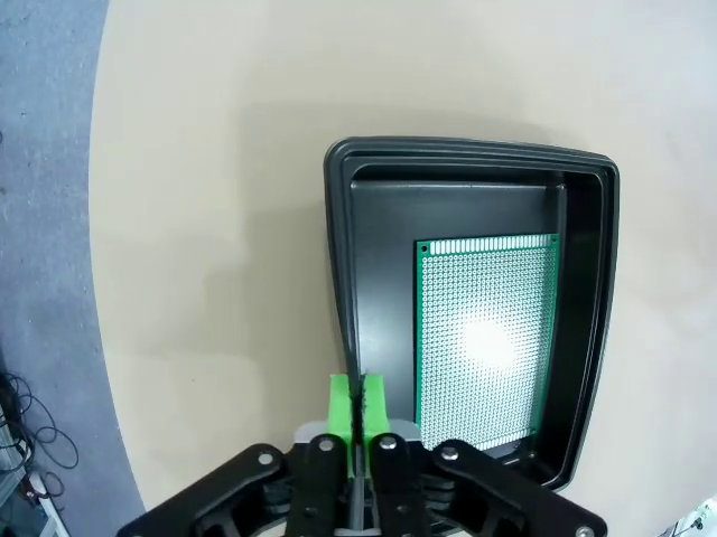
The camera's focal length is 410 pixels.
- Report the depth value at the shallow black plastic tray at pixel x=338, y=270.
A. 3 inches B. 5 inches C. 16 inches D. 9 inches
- B
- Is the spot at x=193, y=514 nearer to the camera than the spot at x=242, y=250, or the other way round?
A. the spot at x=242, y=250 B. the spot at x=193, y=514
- B
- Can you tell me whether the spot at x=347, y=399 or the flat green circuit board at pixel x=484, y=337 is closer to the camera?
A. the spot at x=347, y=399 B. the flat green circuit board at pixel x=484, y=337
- A
